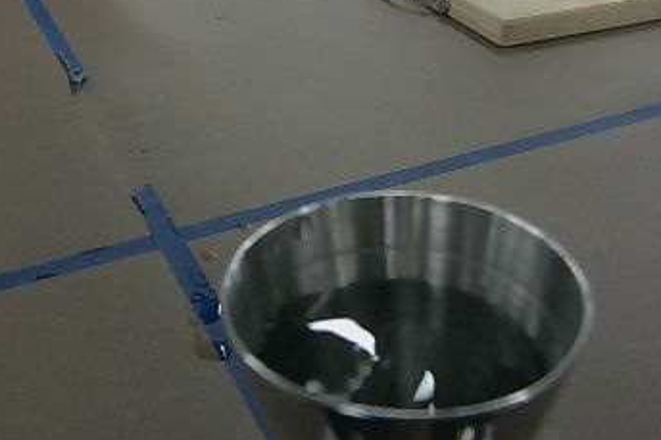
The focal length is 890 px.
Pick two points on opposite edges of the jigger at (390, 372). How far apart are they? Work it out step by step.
Physical size ≈ 6.1 cm
Opposite edges: (246, 372), (567, 372)
Size in pixels = 567 - 246 = 321 px
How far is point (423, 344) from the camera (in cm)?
19.5
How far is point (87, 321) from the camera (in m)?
0.30
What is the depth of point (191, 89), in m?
0.47
